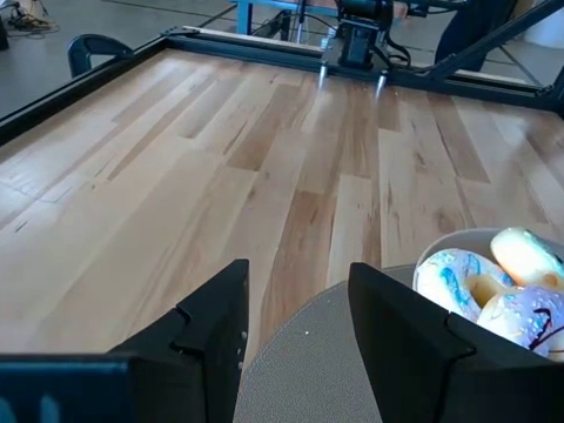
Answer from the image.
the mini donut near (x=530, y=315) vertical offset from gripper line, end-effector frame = Down by 0.061 m.
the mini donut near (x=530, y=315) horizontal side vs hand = Right.
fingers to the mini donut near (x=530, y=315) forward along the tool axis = 0.071 m.
